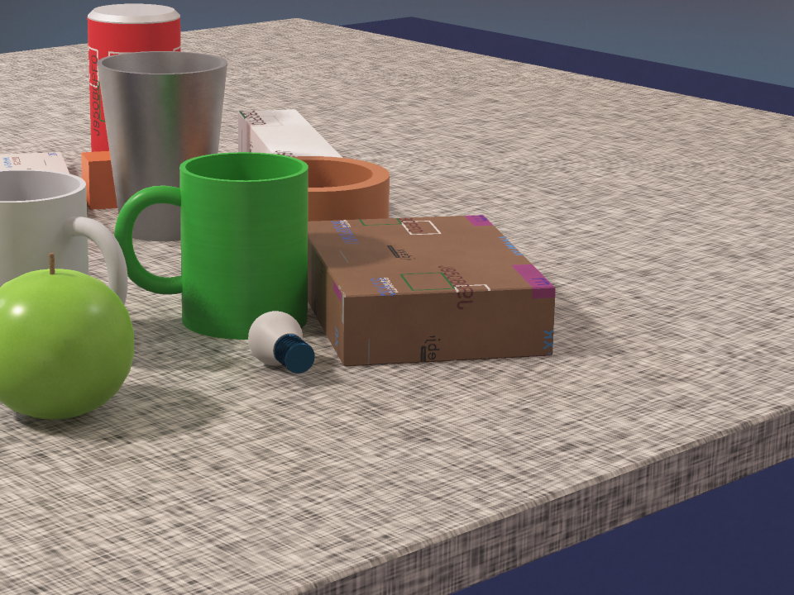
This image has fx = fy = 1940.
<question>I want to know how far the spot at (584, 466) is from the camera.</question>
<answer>About 90 cm</answer>
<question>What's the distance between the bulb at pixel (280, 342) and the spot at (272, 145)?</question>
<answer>About 38 cm</answer>
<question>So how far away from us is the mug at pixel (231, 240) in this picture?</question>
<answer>About 105 cm</answer>
